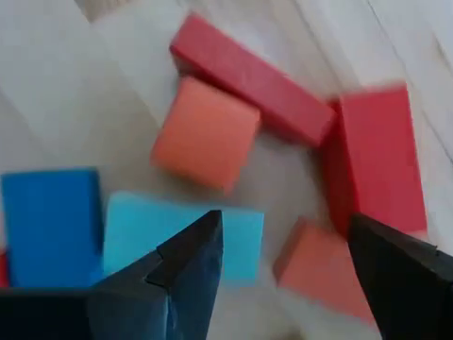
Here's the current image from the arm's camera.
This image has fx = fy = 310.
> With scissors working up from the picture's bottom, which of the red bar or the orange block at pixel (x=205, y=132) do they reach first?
The orange block
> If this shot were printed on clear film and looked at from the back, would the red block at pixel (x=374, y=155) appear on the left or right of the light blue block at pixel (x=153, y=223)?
Left
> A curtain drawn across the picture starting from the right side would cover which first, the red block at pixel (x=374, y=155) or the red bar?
The red block
